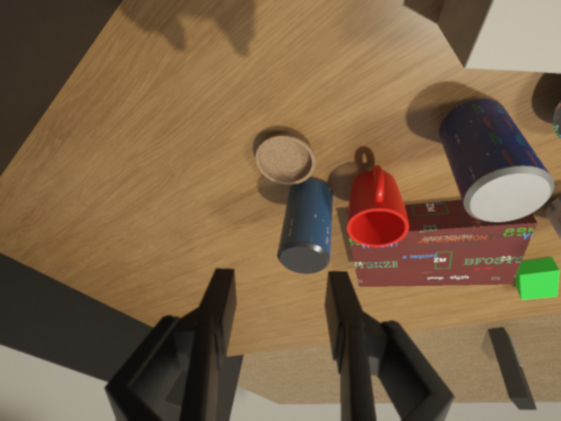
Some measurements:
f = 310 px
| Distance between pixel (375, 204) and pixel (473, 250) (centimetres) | 17.7 centimeters |
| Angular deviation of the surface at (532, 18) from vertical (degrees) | 90° |
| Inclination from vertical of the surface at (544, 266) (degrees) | 0° |
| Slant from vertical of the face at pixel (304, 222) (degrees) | 0° |
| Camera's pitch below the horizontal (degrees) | 42° |
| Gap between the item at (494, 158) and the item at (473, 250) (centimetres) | 8.7 centimeters |
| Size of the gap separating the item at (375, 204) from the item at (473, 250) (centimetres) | 0.5 centimeters |
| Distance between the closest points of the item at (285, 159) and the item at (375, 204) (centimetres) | 5.9 centimeters |
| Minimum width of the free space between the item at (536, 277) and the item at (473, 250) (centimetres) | 2.7 centimeters |
